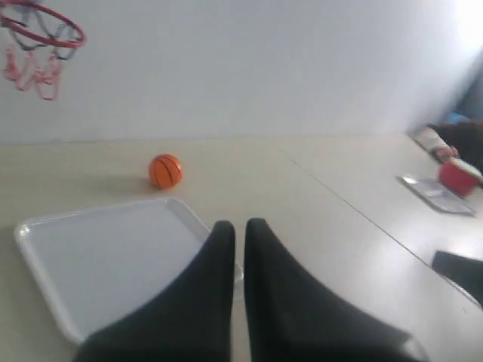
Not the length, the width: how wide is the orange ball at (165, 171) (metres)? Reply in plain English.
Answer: Probably around 0.057 meters.
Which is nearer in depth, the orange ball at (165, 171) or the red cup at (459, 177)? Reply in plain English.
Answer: The orange ball is closest.
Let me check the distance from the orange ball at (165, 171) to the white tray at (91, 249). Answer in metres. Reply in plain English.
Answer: Straight line: 0.195 meters.
